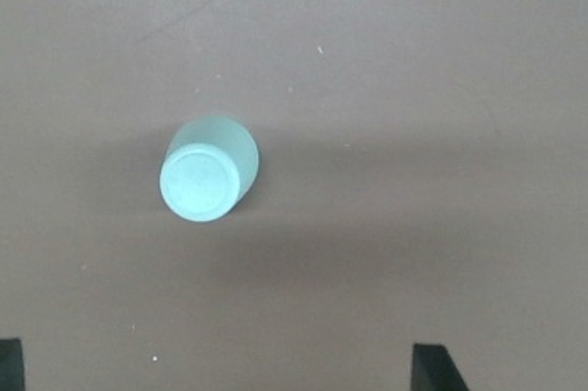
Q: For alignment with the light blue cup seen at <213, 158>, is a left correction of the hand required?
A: yep
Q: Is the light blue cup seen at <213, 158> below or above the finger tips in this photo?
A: above
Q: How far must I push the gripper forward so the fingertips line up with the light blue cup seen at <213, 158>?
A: approximately 295mm
